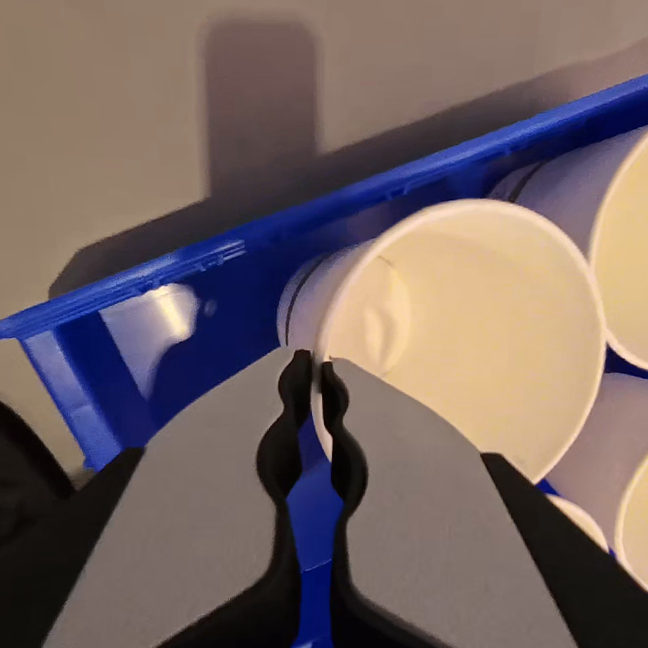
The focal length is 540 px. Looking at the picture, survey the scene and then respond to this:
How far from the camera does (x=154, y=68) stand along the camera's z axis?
24.7cm

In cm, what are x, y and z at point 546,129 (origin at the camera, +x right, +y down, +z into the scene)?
(7.3, -6.0, 18.9)

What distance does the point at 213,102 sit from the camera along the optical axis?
25.3 cm

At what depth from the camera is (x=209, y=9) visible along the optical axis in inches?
9.74

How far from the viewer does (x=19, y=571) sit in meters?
0.07

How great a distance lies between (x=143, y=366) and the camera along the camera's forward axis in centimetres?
26.4

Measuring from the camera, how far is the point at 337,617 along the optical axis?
0.227 ft

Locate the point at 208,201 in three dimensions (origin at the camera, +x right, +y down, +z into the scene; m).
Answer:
(-0.053, -0.053, 0.260)

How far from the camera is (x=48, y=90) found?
0.786 ft

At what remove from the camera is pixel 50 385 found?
0.688ft

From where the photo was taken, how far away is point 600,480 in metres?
0.21
